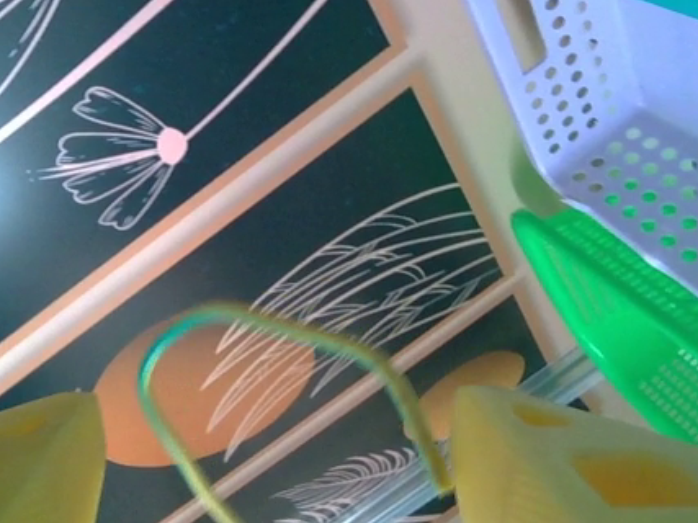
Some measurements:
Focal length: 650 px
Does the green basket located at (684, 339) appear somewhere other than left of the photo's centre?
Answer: yes
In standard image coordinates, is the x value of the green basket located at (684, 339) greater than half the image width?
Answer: yes
